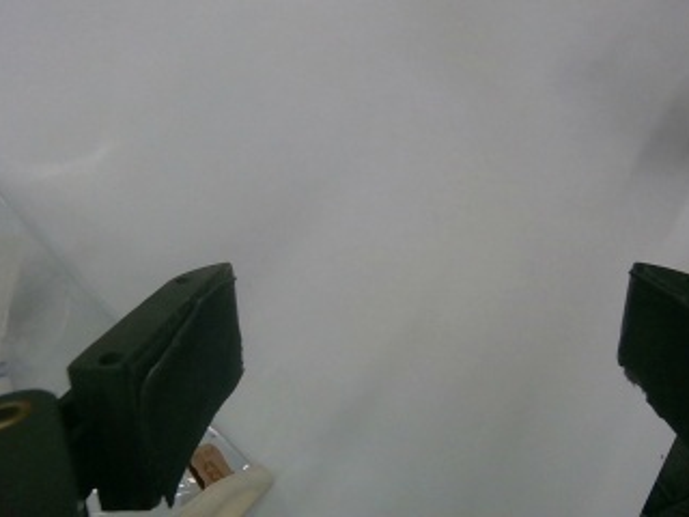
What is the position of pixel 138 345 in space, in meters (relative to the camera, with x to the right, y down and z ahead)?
(-0.028, 0.012, 0.067)

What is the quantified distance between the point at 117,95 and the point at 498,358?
283 millimetres

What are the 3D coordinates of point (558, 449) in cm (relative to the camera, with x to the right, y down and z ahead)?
(12.0, 10.7, 25.1)

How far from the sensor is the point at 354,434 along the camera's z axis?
241 millimetres

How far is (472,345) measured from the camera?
0.878 ft

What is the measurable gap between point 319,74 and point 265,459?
0.818 feet

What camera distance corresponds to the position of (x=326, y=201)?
0.292 m

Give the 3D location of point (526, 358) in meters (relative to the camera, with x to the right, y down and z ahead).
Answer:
(0.108, 0.059, 0.268)

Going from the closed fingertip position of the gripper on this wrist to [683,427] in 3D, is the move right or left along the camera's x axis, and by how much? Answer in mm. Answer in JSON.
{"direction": "right", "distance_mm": 37}

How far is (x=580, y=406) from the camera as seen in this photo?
261 mm

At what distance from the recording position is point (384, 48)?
348mm

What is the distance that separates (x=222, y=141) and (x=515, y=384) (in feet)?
0.757

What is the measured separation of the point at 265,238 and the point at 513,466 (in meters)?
0.187

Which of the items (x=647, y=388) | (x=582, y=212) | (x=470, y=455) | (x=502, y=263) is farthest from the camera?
(x=582, y=212)

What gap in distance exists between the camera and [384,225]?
0.953 feet

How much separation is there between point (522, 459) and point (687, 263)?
19.0 cm

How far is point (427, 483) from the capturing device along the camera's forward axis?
0.775 feet

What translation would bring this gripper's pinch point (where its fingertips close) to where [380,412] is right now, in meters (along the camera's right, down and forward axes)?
(0.000, 0.074, 0.135)

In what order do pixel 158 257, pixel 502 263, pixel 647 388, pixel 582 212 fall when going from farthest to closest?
pixel 582 212
pixel 502 263
pixel 158 257
pixel 647 388

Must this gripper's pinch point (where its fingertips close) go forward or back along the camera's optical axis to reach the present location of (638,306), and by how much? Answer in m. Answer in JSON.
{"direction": "back", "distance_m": 0.030}

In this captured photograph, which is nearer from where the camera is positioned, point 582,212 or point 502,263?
point 502,263

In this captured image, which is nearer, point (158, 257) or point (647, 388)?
point (647, 388)

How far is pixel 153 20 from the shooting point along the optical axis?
0.329m

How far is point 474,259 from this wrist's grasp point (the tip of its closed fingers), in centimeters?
18.8

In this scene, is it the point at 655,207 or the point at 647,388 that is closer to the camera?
the point at 647,388

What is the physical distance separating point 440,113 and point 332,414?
0.716ft

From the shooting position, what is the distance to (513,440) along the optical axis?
24.9cm
